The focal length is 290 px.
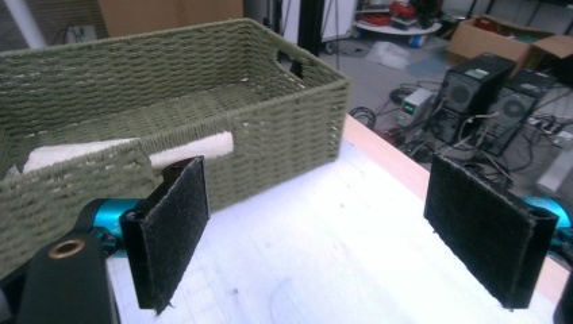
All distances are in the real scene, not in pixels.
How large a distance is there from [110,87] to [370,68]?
2132 millimetres

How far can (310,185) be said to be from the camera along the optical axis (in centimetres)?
37.8

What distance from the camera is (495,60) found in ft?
4.886

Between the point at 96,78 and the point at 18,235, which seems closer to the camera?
the point at 18,235

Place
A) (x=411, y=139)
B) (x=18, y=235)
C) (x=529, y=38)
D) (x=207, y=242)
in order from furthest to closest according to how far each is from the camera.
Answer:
(x=529, y=38) > (x=411, y=139) > (x=207, y=242) > (x=18, y=235)

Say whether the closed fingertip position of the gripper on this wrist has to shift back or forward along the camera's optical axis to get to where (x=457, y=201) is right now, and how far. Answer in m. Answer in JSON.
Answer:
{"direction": "back", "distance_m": 0.029}

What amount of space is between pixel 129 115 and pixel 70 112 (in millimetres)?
76

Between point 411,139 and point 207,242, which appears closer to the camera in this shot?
point 207,242

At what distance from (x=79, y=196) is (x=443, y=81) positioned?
5.131 ft

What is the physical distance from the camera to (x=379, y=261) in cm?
30.2

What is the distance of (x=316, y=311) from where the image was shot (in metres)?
0.263

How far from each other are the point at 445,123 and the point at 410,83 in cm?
70.1

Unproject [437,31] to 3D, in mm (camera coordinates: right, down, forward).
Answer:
(1432, -1233, 2766)

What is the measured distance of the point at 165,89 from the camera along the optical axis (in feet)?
1.590

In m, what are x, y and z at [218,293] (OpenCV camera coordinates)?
(-0.063, 0.122, 0.270)

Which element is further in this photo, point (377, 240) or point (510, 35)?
point (510, 35)

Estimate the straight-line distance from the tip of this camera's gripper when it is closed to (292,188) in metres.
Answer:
0.262

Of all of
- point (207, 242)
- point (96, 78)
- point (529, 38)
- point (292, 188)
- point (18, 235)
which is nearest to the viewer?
point (18, 235)

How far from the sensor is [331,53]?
2.408 m

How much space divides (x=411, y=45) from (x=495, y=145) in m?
1.504

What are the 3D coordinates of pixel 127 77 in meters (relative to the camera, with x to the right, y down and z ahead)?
(-0.239, -0.127, 0.441)

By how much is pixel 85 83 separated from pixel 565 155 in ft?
6.257

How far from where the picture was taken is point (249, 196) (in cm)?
35.6

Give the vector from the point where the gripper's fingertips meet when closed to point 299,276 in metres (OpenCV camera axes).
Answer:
(0.004, 0.106, 0.175)

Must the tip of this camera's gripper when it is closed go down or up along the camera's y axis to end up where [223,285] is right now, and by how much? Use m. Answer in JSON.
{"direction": "down", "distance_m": 0.111}

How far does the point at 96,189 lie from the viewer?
0.814ft

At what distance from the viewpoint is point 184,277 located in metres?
0.280
